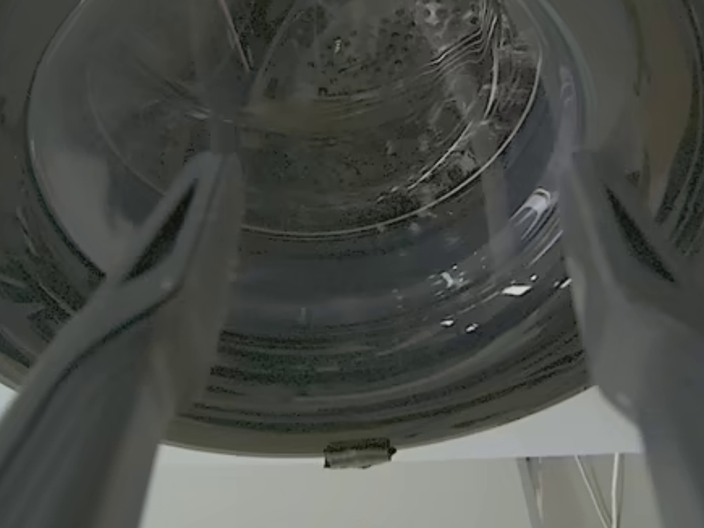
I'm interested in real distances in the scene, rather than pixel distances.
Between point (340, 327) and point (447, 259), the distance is 88 mm.
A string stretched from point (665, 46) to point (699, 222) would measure 117 mm.
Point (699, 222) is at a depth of 441 mm.
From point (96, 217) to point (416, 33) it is 215 mm.
